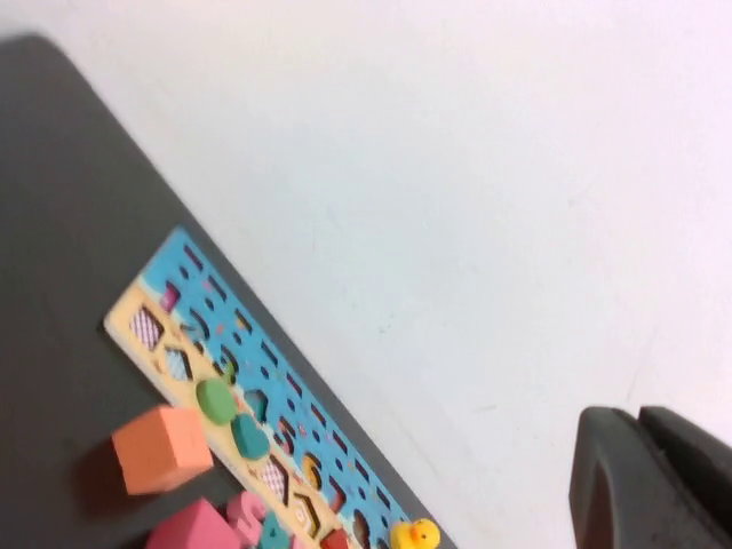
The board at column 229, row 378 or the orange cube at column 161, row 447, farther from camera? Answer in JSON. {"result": "board"}
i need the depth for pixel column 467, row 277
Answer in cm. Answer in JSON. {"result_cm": 68.6}
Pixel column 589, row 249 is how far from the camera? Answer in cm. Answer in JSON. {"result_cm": 66.7}
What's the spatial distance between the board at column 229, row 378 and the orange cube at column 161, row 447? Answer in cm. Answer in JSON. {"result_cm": 16.0}
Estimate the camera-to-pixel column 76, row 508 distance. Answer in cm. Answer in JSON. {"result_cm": 34.3}
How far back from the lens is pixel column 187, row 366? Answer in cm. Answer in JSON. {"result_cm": 49.5}
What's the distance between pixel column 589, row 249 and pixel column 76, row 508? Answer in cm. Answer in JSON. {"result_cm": 50.0}
